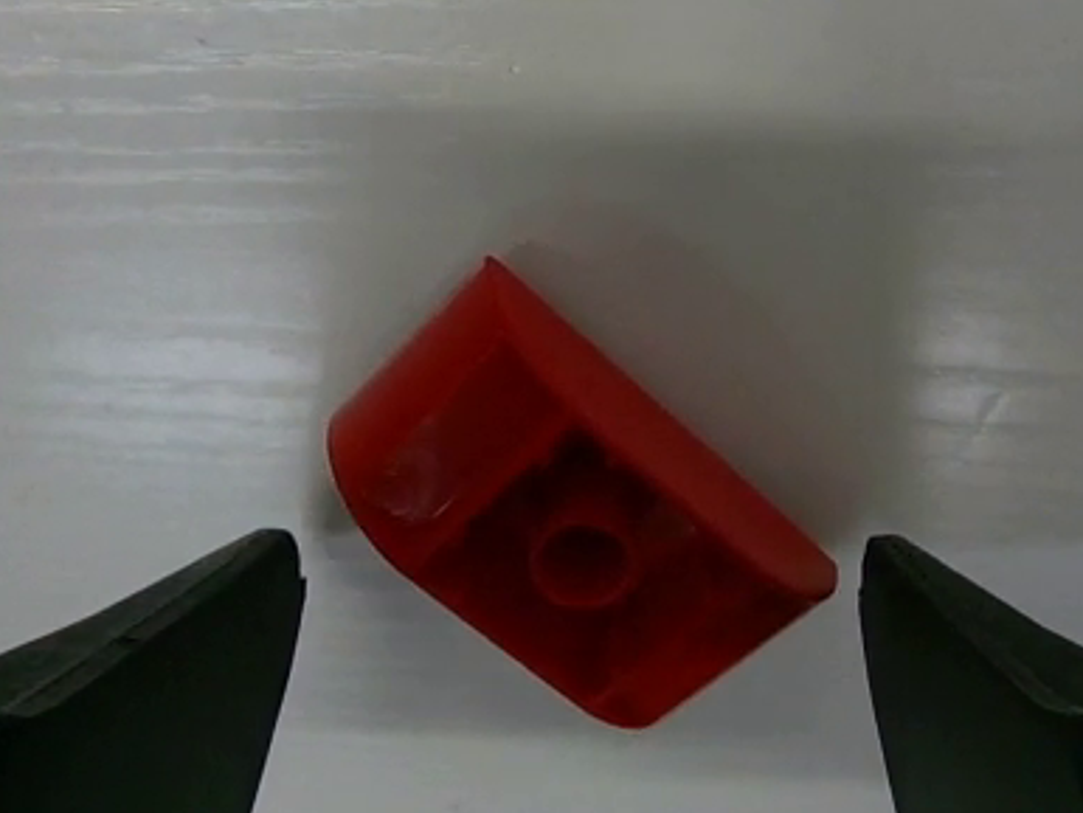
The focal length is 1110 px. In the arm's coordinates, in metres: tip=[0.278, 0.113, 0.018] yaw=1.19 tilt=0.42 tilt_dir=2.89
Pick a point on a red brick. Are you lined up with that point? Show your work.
Red brick: at (580, 533)
Spot straight below the gripper: (574, 558)
Error right in the image ≈ 0.002 m
Error up in the image ≈ 0.011 m
Image right, in the arm's axes = (cos(yaw), sin(yaw)) = (cos(1.19), sin(1.19)) = (0.372, 0.928)
Image up, in the arm's axes = (-sin(yaw), cos(yaw)) = (-0.928, 0.372)
Move = error right × image right + error up × image up = 0.002 × (0.372, 0.928) + 0.011 × (-0.928, 0.372) = (-0.009, 0.006) m
Target = tip + move = (0.278, 0.113) + (-0.009, 0.006) = (0.269, 0.119) m
Length of the move = √((-0.009)² + 0.006²) = 0.011 m
Lined up (within 0.02 m)? 0.011 < 0.02, so yes
